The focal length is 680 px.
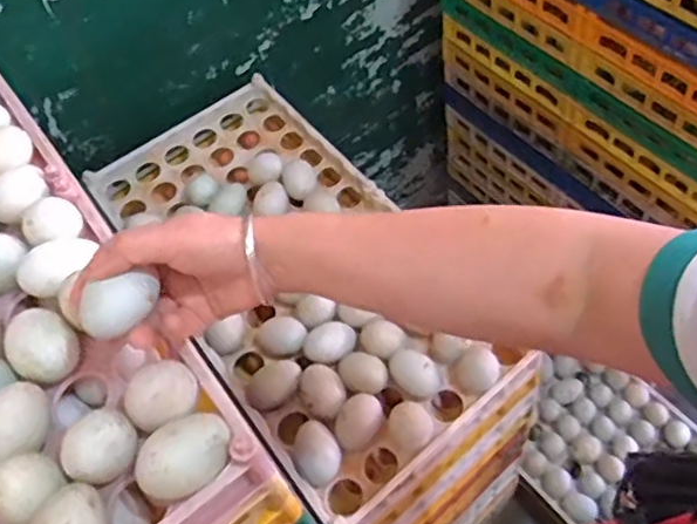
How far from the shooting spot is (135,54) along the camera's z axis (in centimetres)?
91.5

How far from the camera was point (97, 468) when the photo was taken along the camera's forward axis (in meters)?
0.453

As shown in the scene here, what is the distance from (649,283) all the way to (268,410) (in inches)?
20.25

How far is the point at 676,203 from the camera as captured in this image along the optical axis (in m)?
0.915

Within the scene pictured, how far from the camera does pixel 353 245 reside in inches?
16.97

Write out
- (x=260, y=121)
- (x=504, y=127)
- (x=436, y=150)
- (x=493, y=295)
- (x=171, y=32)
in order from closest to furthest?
(x=493, y=295)
(x=171, y=32)
(x=260, y=121)
(x=504, y=127)
(x=436, y=150)

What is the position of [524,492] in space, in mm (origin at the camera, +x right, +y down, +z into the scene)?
(307, 390, 1217)

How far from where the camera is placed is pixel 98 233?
0.568 meters

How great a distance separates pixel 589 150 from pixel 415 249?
0.691 metres

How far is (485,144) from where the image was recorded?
4.023 feet

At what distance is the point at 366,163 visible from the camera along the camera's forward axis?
1349mm

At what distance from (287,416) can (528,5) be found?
2.044 ft

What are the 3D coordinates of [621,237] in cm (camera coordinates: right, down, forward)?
(15.5, -1.4, 37.4)

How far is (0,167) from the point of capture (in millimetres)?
589

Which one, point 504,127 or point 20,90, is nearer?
point 20,90

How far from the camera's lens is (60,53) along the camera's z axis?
0.862 m

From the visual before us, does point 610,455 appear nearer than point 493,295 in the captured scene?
No

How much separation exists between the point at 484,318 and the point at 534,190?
32.49 inches

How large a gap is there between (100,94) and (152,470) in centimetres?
64.1

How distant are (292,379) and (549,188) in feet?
1.964

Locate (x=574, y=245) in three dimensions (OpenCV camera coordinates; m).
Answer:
(0.130, -0.010, 0.382)

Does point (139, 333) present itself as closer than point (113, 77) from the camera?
Yes

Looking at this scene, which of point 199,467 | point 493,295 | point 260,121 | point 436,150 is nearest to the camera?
point 493,295
